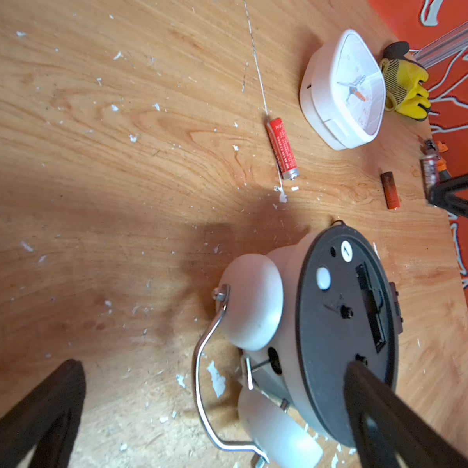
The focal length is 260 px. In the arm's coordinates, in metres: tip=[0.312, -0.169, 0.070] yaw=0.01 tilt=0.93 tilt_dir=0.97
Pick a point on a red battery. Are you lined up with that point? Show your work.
Red battery: pixel (279, 140)
Spot straight below the gripper: (156, 351)
Error right in the picture ≈ 0.094 m
Error up in the picture ≈ 0.144 m
Picture right, in the arm's axes = (cos(yaw), sin(yaw)) = (cos(0.01), sin(0.01)) = (1.000, 0.010)
Picture up, in the arm's axes = (-sin(yaw), cos(yaw)) = (-0.010, 1.000)
Move = error right · picture right + error up · picture up = 0.094 · (1.000, 0.010) + 0.144 · (-0.010, 1.000) = (0.093, 0.145) m
Goal = tip + move = (0.312, -0.169) + (0.093, 0.145) = (0.405, -0.024) m
Distance to move = √(0.093² + 0.145²) = 0.172 m
Lined up (within 0.02 m)? 0.172 ≥ 0.02, so no
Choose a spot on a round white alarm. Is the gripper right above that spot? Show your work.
Round white alarm: pixel (342, 93)
Spot straight below the gripper: (156, 351)
Error right in the picture ≈ 0.160 m
Error up in the picture ≈ 0.203 m
Picture right, in the arm's axes = (cos(yaw), sin(yaw)) = (cos(0.01), sin(0.01)) = (1.000, 0.010)
Picture up, in the arm's axes = (-sin(yaw), cos(yaw)) = (-0.010, 1.000)
Move = error right · picture right + error up · picture up = 0.160 · (1.000, 0.010) + 0.203 · (-0.010, 1.000) = (0.158, 0.205) m
Goal = tip + move = (0.312, -0.169) + (0.158, 0.205) = (0.470, 0.036) m
Distance to move = √(0.158² + 0.205²) = 0.259 m
Lined up (within 0.02 m)? 0.259 ≥ 0.02, so no
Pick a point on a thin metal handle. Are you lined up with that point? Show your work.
Thin metal handle: pixel (230, 445)
Spot straight below the gripper: (156, 351)
Error right in the picture ≈ 0.036 m
Error up in the picture ≈ -0.043 m
Picture right, in the arm's axes = (cos(yaw), sin(yaw)) = (cos(0.01), sin(0.01)) = (1.000, 0.010)
Picture up, in the arm's axes = (-sin(yaw), cos(yaw)) = (-0.010, 1.000)
Move = error right · picture right + error up · picture up = 0.036 · (1.000, 0.010) + (-0.043) · (-0.010, 1.000) = (0.036, -0.043) m
Goal = tip + move = (0.312, -0.169) + (0.036, -0.043) = (0.348, -0.212) m
Distance to move = √(0.036² + (-0.043)²) = 0.056 m
Lined up (within 0.02 m)? 0.056 ≥ 0.02, so no
